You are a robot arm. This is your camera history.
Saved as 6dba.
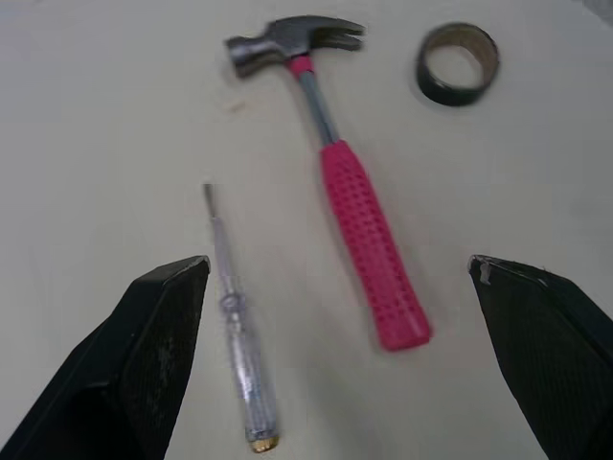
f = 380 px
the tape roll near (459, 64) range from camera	20.6 cm.
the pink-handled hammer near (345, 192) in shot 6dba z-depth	18.1 cm.
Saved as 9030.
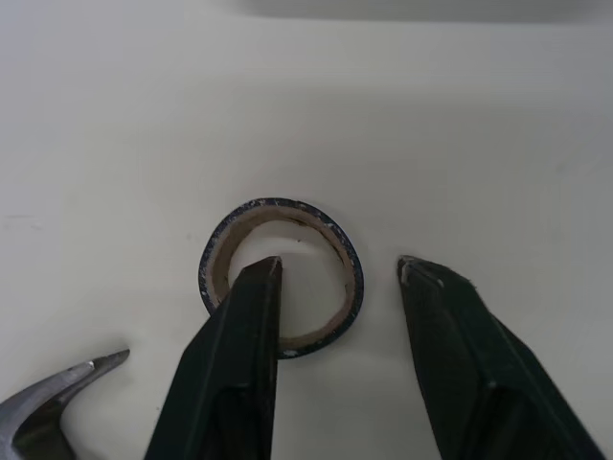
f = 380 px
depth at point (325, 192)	10.8 cm.
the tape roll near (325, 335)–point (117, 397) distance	6.4 cm.
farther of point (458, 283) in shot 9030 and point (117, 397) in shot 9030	Point (117, 397) in shot 9030.
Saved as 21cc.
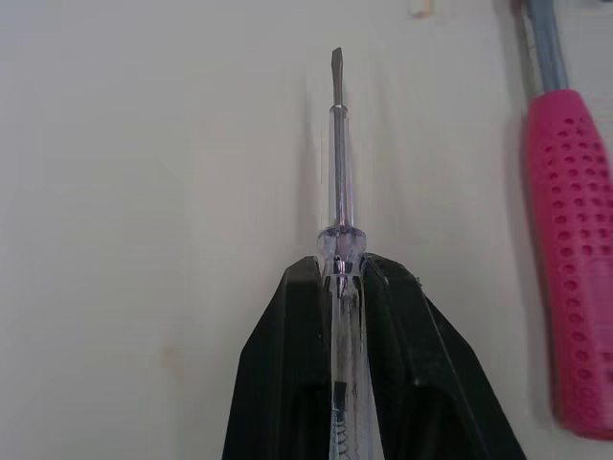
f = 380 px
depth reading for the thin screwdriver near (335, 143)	12.3 cm.
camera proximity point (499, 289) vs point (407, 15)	Point (499, 289).
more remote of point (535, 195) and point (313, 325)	Point (535, 195).
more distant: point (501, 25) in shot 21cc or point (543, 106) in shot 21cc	Point (501, 25) in shot 21cc.
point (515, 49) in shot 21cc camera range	13.7 cm.
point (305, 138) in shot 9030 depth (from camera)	11.1 cm.
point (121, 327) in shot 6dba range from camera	6.3 cm.
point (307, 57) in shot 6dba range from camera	20.2 cm.
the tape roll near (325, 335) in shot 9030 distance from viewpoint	9.7 cm.
